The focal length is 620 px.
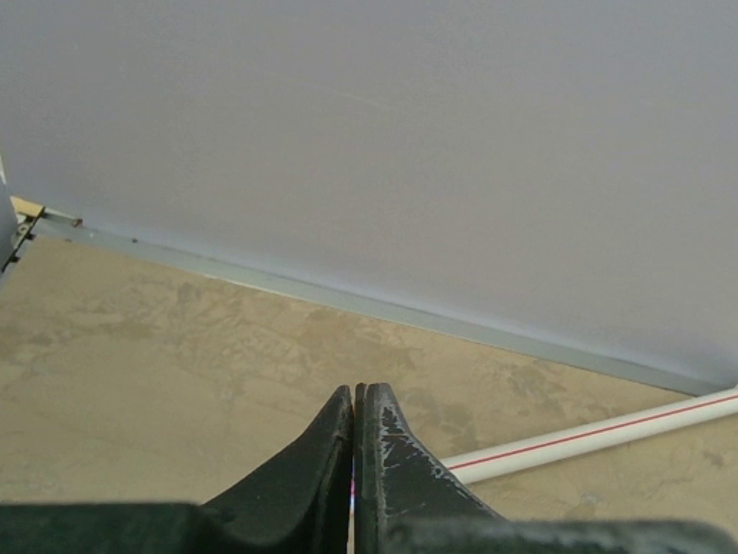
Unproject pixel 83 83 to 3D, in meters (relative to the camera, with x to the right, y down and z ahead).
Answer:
(-0.221, -0.150, 0.489)

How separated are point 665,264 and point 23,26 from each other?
55.0cm

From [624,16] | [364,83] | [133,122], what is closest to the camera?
[624,16]

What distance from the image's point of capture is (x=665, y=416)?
23.11 inches

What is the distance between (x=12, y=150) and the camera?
55.6cm

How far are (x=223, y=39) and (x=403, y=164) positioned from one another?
16.2 cm

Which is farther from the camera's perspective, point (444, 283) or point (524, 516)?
point (444, 283)

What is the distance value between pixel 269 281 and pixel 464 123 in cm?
25.5

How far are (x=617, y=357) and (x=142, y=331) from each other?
48.2 cm

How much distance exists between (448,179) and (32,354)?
0.371 metres

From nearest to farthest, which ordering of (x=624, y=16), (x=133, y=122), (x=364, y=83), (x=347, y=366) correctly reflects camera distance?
(x=624, y=16) → (x=364, y=83) → (x=133, y=122) → (x=347, y=366)

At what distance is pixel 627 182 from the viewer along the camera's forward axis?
0.475 metres

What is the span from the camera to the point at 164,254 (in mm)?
603

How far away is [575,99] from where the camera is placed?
429 mm

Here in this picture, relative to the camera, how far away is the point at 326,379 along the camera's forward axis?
558 mm

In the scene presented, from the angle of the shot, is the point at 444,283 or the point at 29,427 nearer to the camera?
the point at 29,427

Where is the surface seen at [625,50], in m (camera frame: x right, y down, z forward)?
(0.168, -0.148, 0.397)

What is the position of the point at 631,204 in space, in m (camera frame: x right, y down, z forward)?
(0.215, -0.059, 0.493)

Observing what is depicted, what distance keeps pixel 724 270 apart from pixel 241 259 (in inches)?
17.71

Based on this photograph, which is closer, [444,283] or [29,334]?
[29,334]

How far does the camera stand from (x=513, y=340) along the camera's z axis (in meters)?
0.631

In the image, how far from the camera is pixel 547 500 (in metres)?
0.529

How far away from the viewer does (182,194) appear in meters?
0.564
